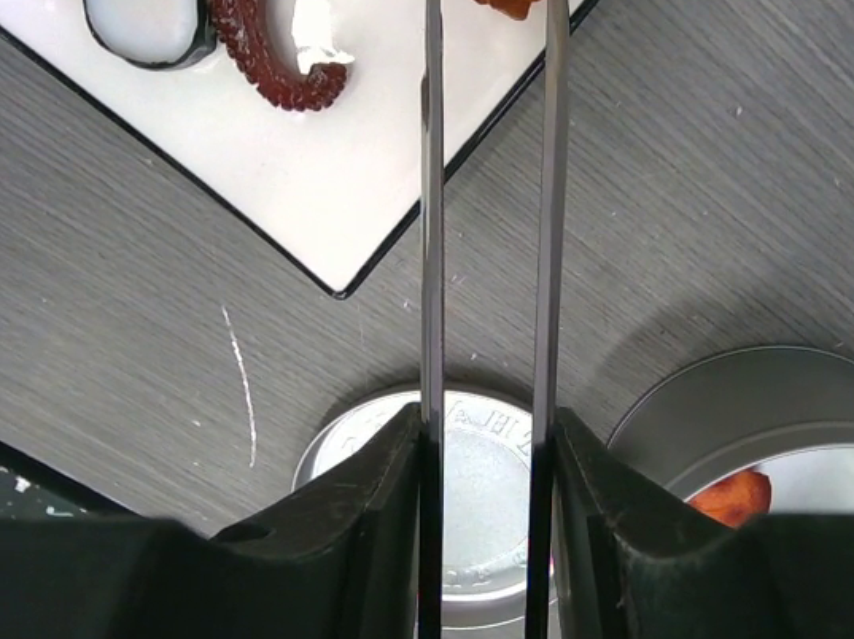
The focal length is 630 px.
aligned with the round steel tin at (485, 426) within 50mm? No.
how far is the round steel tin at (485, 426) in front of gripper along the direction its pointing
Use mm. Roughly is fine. Looks like 61mm.
